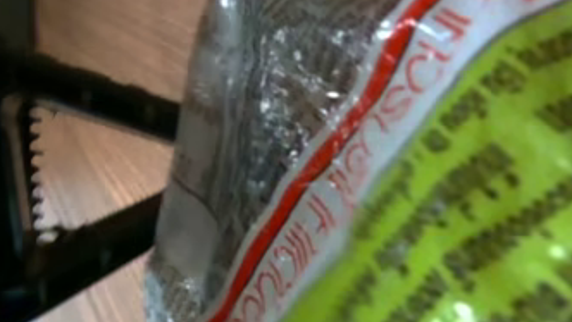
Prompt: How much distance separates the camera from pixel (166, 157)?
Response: 209 millimeters

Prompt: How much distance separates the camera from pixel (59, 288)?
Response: 116 millimeters

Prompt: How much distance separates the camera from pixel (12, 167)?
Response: 112 millimeters

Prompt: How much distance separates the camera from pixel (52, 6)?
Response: 345 millimeters

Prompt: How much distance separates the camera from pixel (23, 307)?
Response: 111 millimeters

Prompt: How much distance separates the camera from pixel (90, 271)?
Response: 121 millimeters

